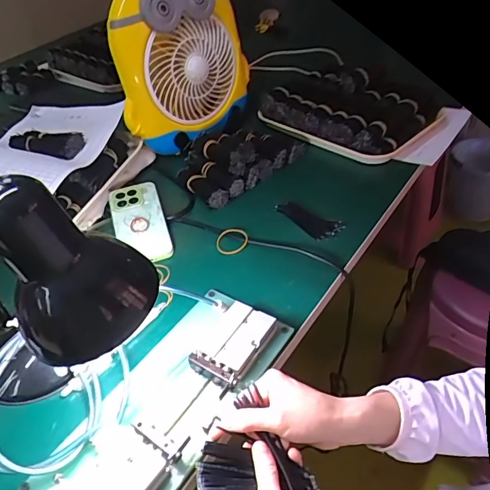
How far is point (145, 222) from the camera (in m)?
0.643
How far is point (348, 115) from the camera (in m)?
0.768
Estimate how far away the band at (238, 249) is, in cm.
61.9
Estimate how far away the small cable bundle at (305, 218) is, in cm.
63.6
